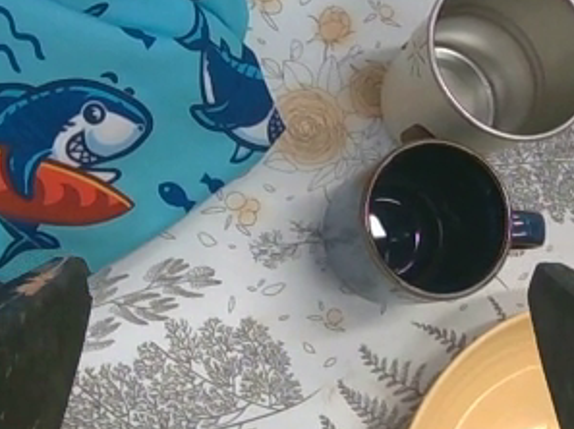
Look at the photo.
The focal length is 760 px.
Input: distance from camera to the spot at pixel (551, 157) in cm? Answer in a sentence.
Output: Along the camera's viewing axis, the spot at pixel (551, 157) is 39.8 centimetres out.
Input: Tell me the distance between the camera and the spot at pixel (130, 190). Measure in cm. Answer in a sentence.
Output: The spot at pixel (130, 190) lies at roughly 32.3 centimetres from the camera.
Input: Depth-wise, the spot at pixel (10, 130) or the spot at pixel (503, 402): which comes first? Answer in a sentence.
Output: Between the spot at pixel (10, 130) and the spot at pixel (503, 402), the one that comes first in depth is the spot at pixel (10, 130).
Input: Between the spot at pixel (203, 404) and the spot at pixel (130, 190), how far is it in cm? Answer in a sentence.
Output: The distance of the spot at pixel (130, 190) from the spot at pixel (203, 404) is about 10.2 centimetres.
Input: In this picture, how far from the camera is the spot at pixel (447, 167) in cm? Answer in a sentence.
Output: The range from the camera to the spot at pixel (447, 167) is 31.7 centimetres.
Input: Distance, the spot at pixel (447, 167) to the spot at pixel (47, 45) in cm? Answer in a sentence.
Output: Going straight from the spot at pixel (447, 167) to the spot at pixel (47, 45) covers 16.7 centimetres.
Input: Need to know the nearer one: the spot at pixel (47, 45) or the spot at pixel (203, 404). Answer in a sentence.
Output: Between the spot at pixel (47, 45) and the spot at pixel (203, 404), the one that comes first in depth is the spot at pixel (47, 45).
